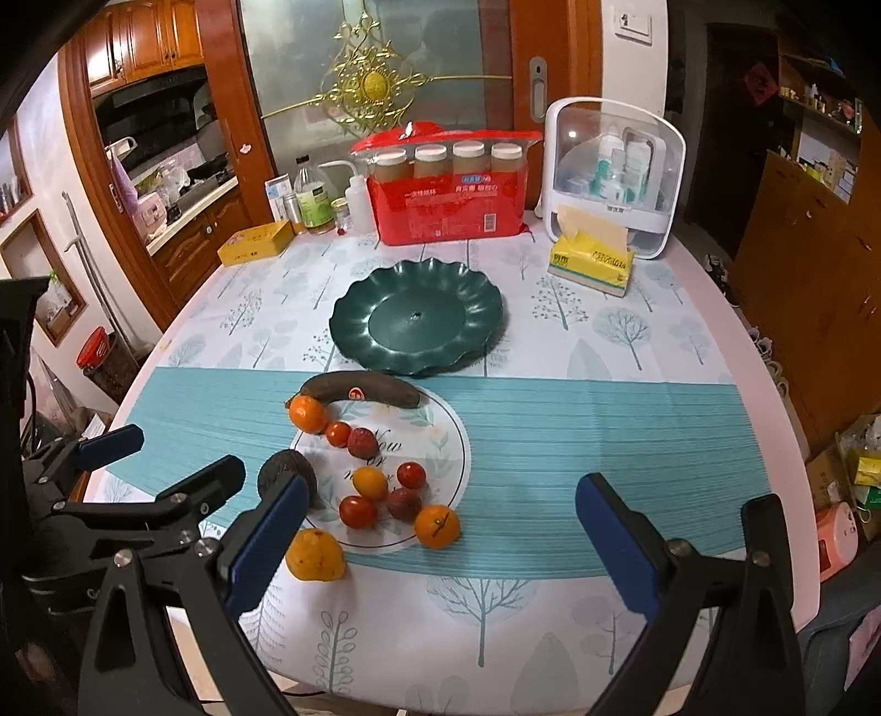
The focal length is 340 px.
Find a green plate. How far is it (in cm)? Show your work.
Position in the image: (411, 319)
Opposite edges: (331, 334), (501, 297)
Apparent span = √((501 - 331)² + (334 - 297)²) = 174 px
True span ≈ 24.1 cm
Depth = focal length · true span / apparent span = 340 · 24.1 / 174 = 47.1 cm
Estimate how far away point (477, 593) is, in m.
0.252
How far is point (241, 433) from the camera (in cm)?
37.6
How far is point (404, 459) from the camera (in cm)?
34.3
